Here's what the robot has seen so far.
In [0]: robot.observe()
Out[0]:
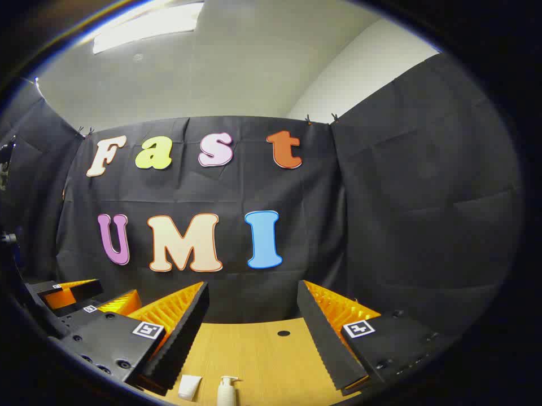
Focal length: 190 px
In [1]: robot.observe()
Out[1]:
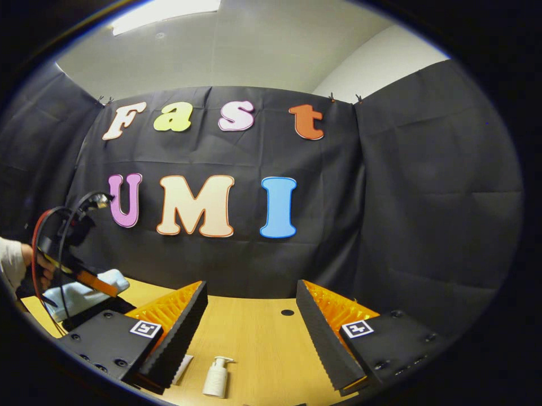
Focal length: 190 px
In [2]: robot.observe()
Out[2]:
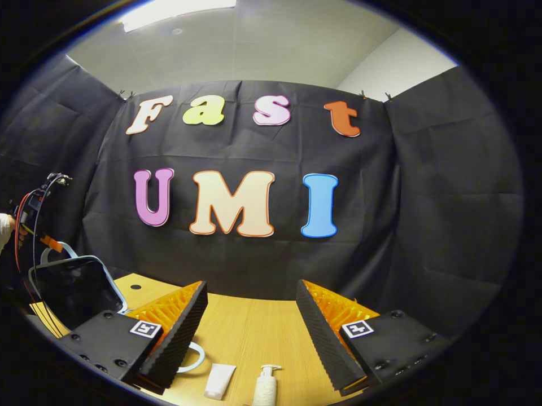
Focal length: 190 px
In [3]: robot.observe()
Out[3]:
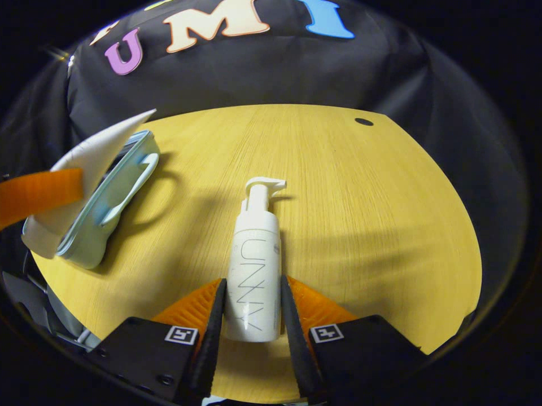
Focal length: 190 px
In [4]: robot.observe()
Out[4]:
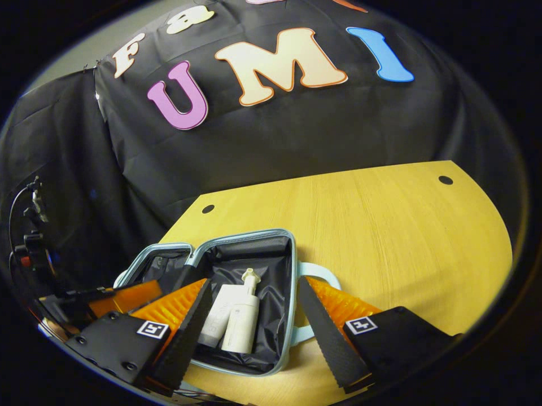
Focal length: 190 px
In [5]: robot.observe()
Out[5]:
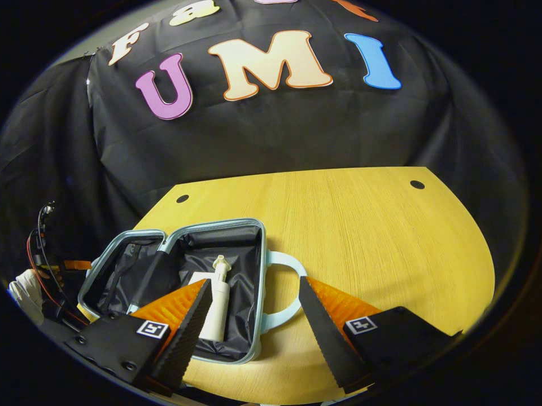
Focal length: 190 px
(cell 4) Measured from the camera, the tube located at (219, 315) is 26.0cm away.
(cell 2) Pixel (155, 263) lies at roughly 77.0cm from the camera.
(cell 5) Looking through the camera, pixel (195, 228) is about 39.6cm away.
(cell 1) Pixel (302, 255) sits 85.5cm from the camera.
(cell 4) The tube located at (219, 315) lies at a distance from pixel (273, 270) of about 15.4cm.
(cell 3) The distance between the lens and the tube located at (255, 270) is 13.4cm.
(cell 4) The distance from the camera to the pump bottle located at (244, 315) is 25.3cm.
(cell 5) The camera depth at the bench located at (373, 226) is 41.0cm.
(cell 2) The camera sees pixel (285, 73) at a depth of 210.6cm.
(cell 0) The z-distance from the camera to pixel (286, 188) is 99.6cm.
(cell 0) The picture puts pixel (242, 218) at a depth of 91.1cm.
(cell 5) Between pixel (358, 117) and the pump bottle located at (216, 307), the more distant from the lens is pixel (358, 117).
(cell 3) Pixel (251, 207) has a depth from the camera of 19.0cm.
